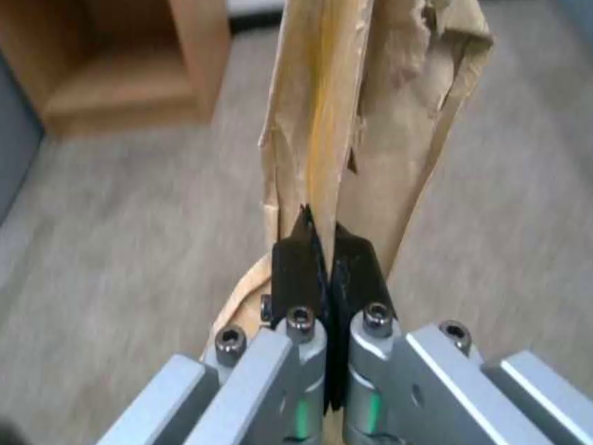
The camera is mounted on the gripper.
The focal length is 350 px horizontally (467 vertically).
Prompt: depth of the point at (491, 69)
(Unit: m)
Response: 0.775

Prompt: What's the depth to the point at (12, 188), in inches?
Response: 27.9

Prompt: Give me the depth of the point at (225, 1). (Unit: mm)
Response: 941

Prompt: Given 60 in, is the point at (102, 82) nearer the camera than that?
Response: yes

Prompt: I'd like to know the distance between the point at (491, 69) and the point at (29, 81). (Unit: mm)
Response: 1016

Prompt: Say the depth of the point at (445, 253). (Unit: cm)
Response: 53.5

